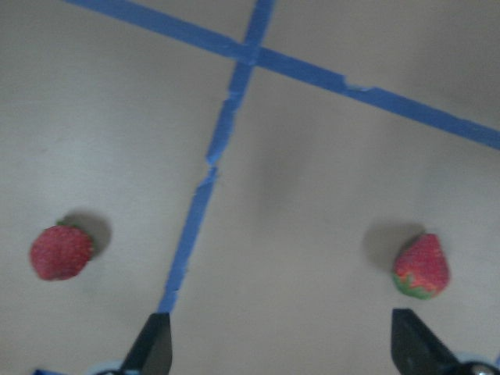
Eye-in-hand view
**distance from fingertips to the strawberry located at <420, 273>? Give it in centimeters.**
Approximately 9.7 centimeters.

